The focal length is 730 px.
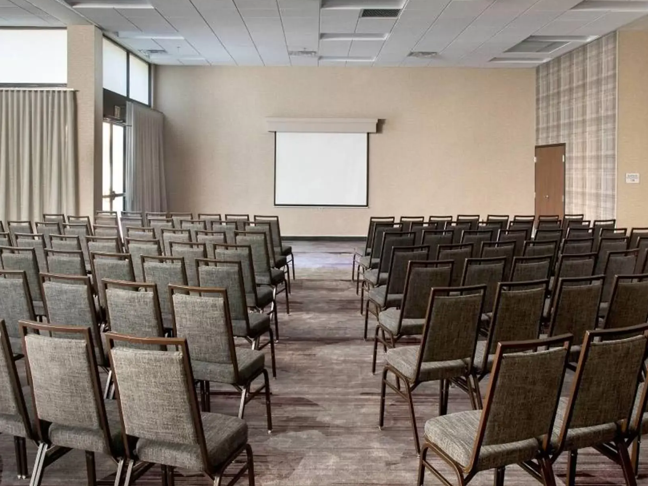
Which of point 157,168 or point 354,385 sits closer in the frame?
point 354,385

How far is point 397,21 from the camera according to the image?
450 inches

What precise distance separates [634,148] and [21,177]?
10.2 meters

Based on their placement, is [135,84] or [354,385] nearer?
[354,385]

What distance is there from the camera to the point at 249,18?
11127 millimetres

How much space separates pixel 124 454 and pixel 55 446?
40 centimetres

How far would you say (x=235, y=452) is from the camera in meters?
2.95

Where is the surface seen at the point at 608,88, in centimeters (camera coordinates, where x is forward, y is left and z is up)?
(1257, -484, 262)

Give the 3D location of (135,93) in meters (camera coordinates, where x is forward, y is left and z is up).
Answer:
(14.99, 3.88, 3.07)

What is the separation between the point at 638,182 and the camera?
12282 mm

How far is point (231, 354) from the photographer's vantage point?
12.4 ft

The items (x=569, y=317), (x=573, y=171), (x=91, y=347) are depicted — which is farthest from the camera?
(x=573, y=171)

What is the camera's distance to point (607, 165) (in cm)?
1264

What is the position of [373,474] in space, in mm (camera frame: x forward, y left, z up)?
(3610, -248, -1167)

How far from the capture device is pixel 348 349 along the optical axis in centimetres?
633

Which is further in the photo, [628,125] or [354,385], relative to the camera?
[628,125]

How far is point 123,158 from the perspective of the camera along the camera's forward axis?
46.9ft

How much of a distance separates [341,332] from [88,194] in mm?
6736

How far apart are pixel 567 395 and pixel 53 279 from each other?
9.94 ft

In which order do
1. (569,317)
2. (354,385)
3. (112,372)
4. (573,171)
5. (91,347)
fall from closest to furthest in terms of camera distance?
(91,347) → (112,372) → (569,317) → (354,385) → (573,171)

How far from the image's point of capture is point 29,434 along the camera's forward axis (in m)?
3.01

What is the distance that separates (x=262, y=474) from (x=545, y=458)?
142 centimetres

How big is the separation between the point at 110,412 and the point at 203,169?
13.6 meters
